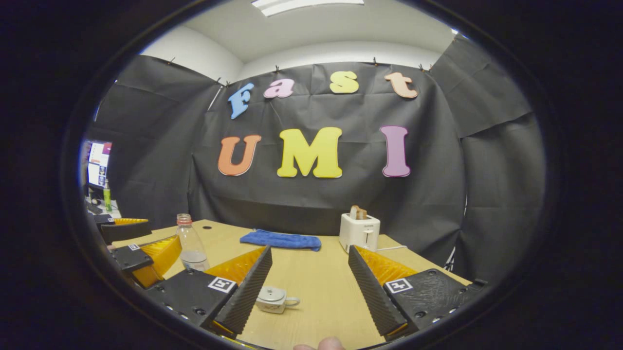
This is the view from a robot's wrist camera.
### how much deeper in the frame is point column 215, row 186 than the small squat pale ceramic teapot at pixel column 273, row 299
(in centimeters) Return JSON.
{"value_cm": 78.7}

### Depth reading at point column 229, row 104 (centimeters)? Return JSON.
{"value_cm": 114.7}

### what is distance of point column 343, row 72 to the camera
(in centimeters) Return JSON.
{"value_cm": 87.7}

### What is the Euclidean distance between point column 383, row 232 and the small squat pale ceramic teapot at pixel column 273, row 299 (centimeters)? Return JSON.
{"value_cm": 75.5}

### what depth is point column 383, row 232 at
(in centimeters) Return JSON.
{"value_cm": 79.9}

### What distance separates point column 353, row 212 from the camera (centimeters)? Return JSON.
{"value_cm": 68.5}

